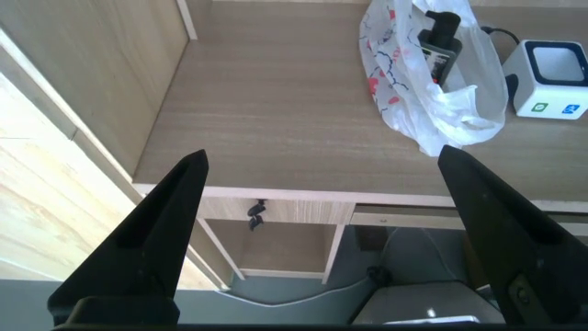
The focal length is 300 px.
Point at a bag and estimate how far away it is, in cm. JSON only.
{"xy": [432, 101], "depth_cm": 35.2}
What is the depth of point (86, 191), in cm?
40.5
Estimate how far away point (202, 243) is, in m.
0.71
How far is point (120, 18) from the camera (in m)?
0.37
